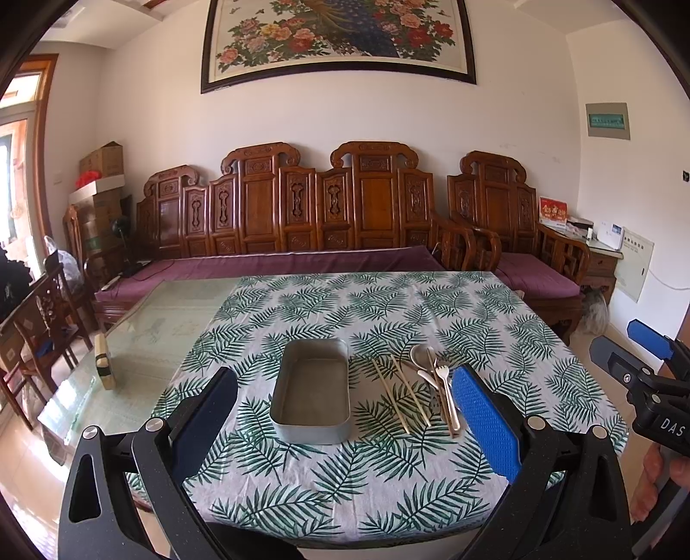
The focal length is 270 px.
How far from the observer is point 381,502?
0.271 m

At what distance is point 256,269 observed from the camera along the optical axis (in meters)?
1.310

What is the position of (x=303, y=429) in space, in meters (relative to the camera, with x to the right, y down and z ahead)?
(-0.059, 0.195, 0.341)

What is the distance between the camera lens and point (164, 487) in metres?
0.041

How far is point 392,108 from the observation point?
1.312 meters

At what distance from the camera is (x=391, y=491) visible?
286 mm

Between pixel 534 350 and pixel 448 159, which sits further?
pixel 448 159

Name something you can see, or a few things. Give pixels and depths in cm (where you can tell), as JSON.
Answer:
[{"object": "desk", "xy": [301, 508], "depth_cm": 26.5}, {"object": "metal tray", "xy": [311, 390], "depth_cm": 46.9}, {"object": "fork", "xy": [443, 374], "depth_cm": 45.4}, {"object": "small wooden block", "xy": [104, 361]}]

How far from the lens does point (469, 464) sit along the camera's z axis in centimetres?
30.7

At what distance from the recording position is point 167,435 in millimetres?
63

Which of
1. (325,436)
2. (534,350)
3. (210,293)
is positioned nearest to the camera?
(325,436)

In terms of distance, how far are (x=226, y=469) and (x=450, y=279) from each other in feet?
2.831

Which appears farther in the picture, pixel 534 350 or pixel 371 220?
pixel 371 220

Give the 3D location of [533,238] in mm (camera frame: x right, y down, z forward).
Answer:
(1308, -376, 1468)

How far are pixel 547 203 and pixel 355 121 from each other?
1.440 m

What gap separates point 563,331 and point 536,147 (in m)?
1.282

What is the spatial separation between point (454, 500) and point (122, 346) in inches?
33.68

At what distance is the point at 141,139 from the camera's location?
1.314m
